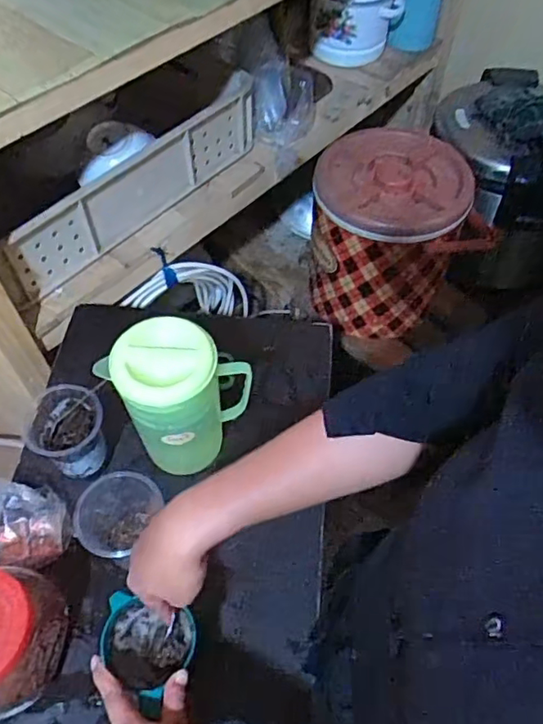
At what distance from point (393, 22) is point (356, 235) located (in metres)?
0.606

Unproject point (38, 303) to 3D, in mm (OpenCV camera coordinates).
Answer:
(-378, -95, 941)

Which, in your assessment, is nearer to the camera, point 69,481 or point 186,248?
point 69,481

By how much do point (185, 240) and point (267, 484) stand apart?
693 mm

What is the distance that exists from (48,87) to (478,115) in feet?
2.892

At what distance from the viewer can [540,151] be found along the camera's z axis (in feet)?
3.637

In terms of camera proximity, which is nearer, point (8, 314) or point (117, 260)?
point (8, 314)

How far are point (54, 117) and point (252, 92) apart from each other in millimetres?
475

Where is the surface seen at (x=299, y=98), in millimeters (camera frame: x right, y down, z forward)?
(57, -531, 1170)

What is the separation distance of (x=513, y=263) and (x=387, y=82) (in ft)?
1.666

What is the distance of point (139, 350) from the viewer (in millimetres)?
609

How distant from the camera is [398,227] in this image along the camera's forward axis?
946 mm

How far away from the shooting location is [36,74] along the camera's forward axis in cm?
71.8

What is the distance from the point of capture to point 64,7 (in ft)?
2.687

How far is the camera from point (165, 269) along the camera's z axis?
3.448 ft

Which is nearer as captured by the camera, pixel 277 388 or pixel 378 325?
pixel 277 388

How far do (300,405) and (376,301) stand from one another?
1.162 feet

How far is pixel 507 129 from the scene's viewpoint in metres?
1.144

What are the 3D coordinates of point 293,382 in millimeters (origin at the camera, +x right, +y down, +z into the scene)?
(32, 30, 848)

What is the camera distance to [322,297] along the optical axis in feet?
3.830

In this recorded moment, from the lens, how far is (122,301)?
101.9 cm

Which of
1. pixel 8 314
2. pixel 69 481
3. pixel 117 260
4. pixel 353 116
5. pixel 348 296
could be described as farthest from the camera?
pixel 353 116

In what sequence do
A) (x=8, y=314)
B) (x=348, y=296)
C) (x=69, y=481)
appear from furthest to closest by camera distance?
(x=348, y=296)
(x=8, y=314)
(x=69, y=481)
